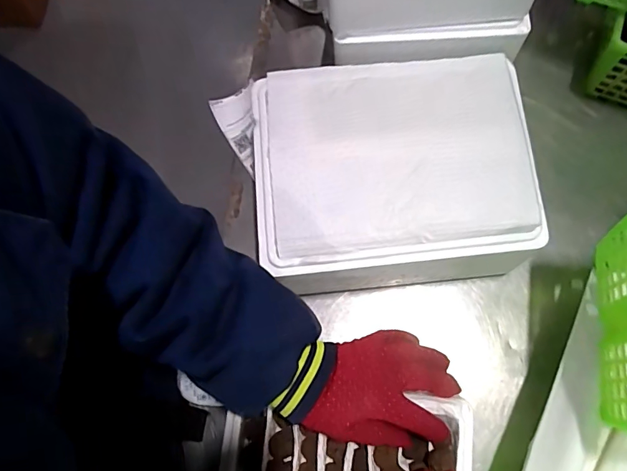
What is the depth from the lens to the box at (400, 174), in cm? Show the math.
Edges: (254, 178), (538, 180)
Actual span across the line of sight ≈ 32.7 cm
Span in the image = √((538 − 254)² + (180 − 178)²) = 284 px
Focal length ≈ 440 px
Distance from the camera = focal length × actual span ÷ span in the image = 440 × 32.7 ÷ 284 = 50.7 cm
